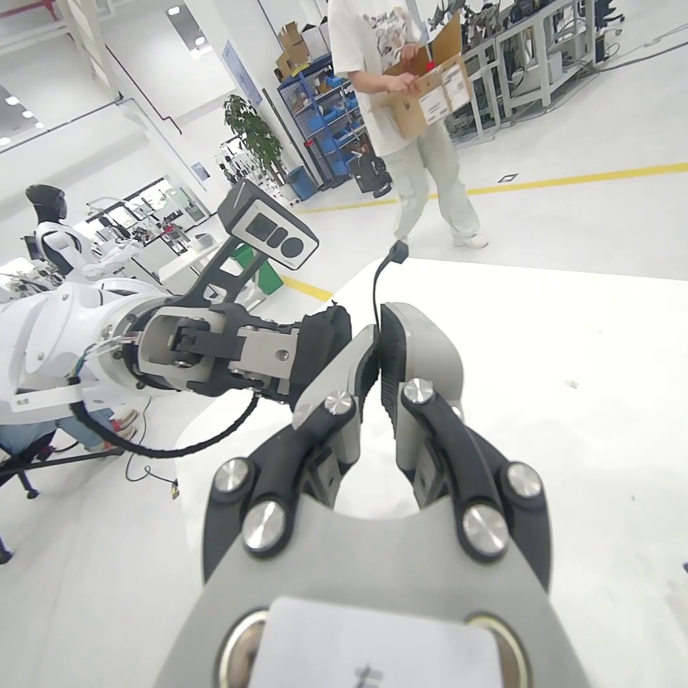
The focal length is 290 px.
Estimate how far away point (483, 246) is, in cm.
182.0
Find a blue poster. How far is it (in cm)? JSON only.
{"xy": [229, 56], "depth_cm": 407.3}
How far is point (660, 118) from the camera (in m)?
1.929
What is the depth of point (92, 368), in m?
0.190
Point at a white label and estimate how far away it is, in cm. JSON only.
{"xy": [313, 644], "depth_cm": 4.4}
